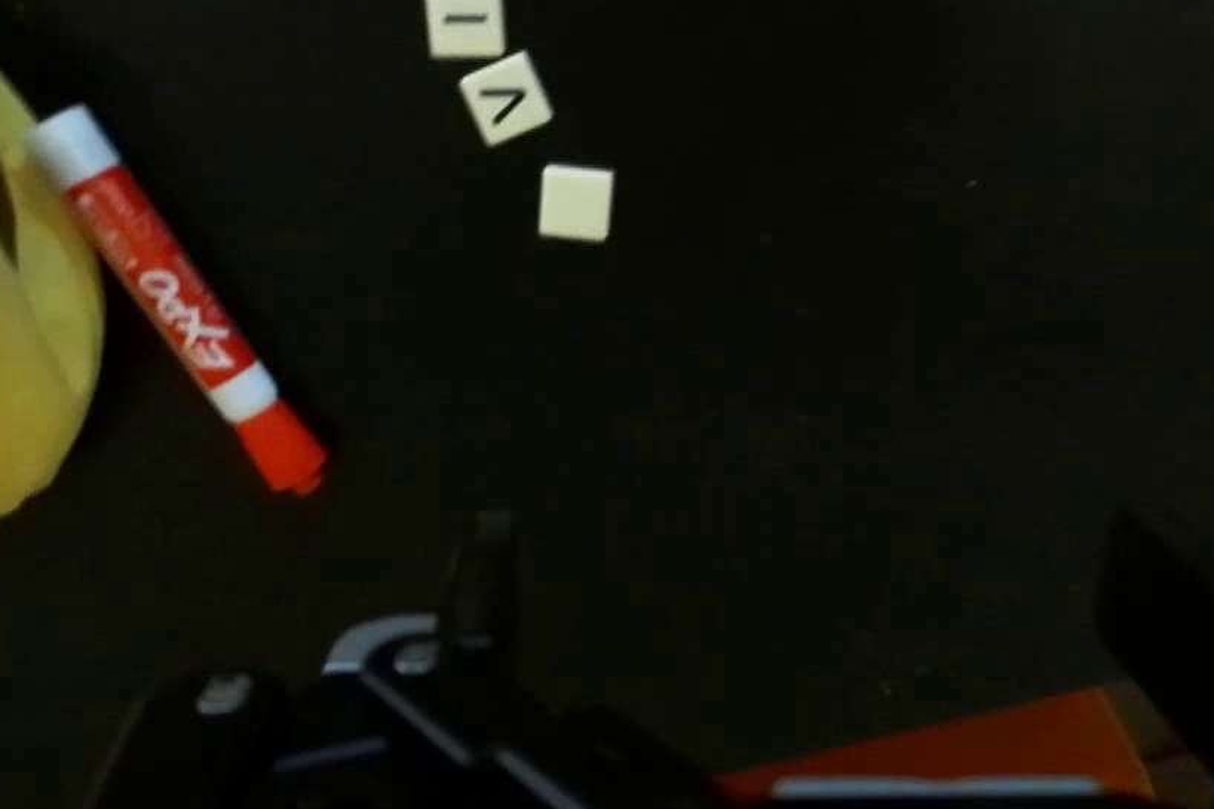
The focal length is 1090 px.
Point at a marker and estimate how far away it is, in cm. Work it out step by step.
Pixel: (67, 141)
Edge pixels: (51, 118), (308, 493)
Apparent span = sqrt((308 - 51)**2 + (493 - 118)**2) = 455 px
True span ~ 12.1 cm
Distance from the camera = focal length * true span / apparent span = 1090 * 12.1 / 455 = 29.0 cm
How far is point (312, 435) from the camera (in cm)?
33.0
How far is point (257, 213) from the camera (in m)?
0.30
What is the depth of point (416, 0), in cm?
28.3
